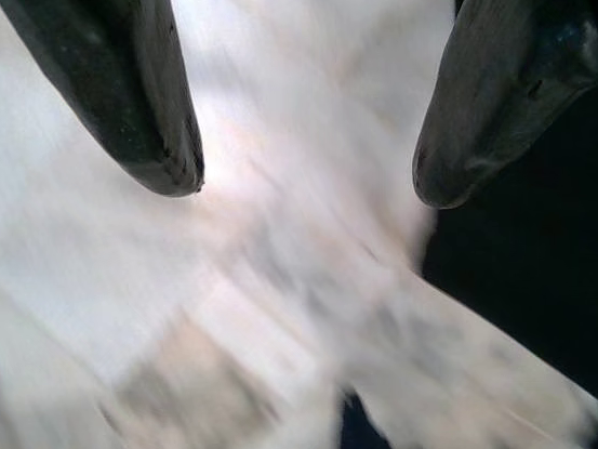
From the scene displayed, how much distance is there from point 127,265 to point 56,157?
0.22 metres

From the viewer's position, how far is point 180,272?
0.80 m

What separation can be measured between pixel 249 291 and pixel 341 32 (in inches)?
18.89

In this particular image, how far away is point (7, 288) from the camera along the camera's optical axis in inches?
31.74

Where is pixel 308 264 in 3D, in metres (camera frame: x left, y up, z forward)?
(-0.018, -0.075, 0.819)

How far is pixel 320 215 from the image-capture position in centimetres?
78.9

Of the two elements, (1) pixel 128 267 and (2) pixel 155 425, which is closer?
(1) pixel 128 267

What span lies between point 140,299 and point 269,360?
11.25 inches

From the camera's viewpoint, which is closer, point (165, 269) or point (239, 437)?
point (165, 269)

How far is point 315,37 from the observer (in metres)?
0.67

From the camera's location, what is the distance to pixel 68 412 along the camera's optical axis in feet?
2.99

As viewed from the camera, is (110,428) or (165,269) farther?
(110,428)

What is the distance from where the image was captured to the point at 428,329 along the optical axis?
2.889ft

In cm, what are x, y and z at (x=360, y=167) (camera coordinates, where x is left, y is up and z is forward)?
(-11.0, 10.3, 77.9)

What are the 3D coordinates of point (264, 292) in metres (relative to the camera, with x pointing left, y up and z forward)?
(0.066, -0.130, 0.832)

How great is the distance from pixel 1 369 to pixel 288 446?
24.49 inches

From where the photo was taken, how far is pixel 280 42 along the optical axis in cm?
66.5

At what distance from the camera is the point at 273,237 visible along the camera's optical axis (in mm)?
793

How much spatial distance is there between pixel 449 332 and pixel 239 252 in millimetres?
458

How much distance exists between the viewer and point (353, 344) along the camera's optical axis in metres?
0.89

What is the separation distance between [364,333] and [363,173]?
1.076ft
